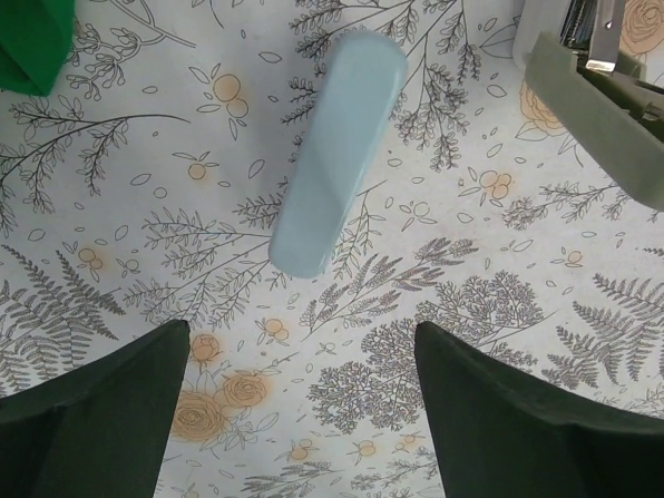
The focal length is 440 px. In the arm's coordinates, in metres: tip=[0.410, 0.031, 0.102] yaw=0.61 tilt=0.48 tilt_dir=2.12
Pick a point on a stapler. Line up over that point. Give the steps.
Stapler: pixel (591, 84)
Spot straight below the gripper: (296, 261)
Offset right in the image ~ 0.097 m
Offset up in the image ~ 0.078 m
Image right, in the arm's axes = (cos(yaw), sin(yaw)) = (cos(0.61), sin(0.61)) = (0.820, 0.573)
Image up, in the arm's axes = (-sin(yaw), cos(yaw)) = (-0.573, 0.820)
Move = offset right * image right + offset up * image up = 0.097 * (0.820, 0.573) + 0.078 * (-0.573, 0.820) = (0.035, 0.120) m
Target = tip + move = (0.410, 0.031) + (0.035, 0.120) = (0.445, 0.151) m
Distance to move = sqrt(0.035**2 + 0.120**2) = 0.125 m
Lined up before the move (within 0.02 m)? 0.125 >= 0.02, so no
